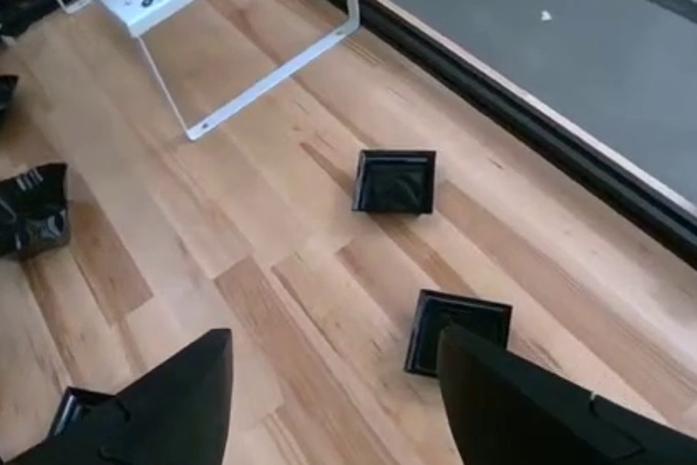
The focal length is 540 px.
Question: Work out how far the gripper fingertips are from the square black plate at column 394, row 173.
Answer: ~35.0 centimeters

